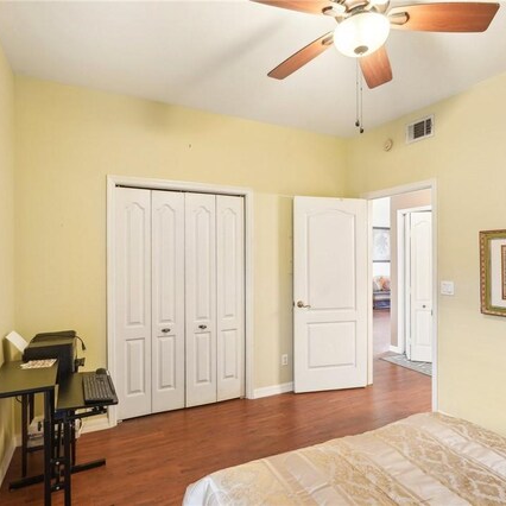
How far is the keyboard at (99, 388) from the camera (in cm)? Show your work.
Edges: (82, 388), (115, 388)
Actual size ~ 19.4 cm
Apparent size = 115 - 82 = 33 px
Focal length ~ 360 px
Distance from the camera = focal length * actual size / apparent size = 360 * 19.4 / 33 = 211.6 cm
